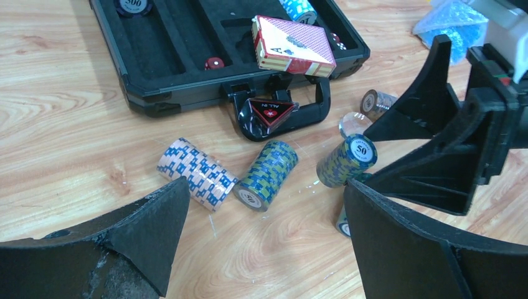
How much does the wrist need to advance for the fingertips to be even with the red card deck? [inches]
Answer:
8.0
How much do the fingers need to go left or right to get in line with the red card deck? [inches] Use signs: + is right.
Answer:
1.1
